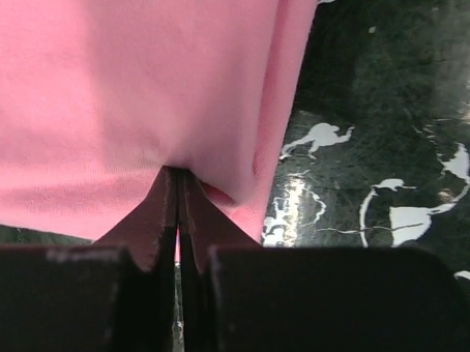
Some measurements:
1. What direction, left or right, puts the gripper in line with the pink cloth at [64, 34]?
Left.
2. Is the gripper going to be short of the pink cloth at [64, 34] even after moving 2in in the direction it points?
No.
